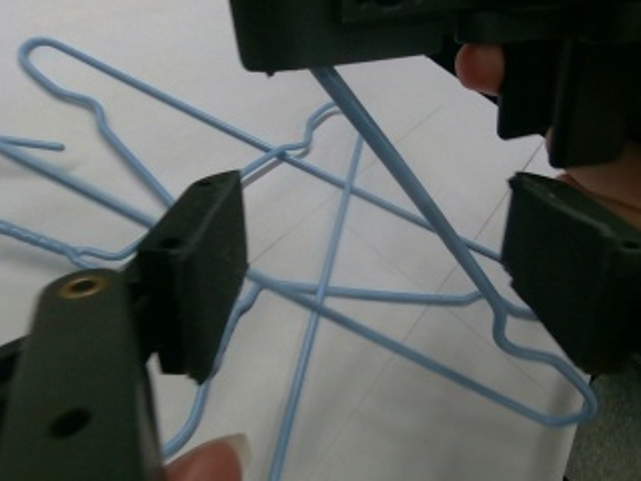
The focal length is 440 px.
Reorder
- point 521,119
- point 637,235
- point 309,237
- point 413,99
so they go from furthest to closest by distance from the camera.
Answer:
point 413,99
point 309,237
point 521,119
point 637,235

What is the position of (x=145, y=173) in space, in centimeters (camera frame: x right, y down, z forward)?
(-9.9, -3.8, 25.3)

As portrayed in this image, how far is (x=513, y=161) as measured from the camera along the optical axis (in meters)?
0.369

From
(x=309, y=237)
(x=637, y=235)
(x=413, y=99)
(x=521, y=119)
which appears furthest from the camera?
(x=413, y=99)

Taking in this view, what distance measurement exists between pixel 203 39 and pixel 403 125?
173 mm

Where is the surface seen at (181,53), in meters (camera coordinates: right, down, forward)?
(-0.103, -0.140, 0.328)

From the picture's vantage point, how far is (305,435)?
19.8 cm

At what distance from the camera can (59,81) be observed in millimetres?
279

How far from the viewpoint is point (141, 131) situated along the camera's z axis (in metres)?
0.275

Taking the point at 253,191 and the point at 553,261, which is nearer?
the point at 553,261

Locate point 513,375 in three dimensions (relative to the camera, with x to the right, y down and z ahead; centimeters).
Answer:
(11.3, 7.9, 24.6)

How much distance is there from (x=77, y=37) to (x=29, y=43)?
0.100ft

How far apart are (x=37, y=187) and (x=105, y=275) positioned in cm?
19.4

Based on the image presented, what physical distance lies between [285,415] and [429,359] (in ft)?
0.284

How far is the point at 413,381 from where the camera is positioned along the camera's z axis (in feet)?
0.747

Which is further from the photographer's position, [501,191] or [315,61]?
[501,191]

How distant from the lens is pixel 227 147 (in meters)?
0.287

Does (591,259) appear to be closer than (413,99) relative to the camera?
Yes

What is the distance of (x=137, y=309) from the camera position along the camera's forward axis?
7.4cm

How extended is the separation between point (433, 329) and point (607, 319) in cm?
17.7

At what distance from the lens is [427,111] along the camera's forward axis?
0.375m

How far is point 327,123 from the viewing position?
0.328 m

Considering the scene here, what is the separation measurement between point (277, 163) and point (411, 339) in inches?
5.60
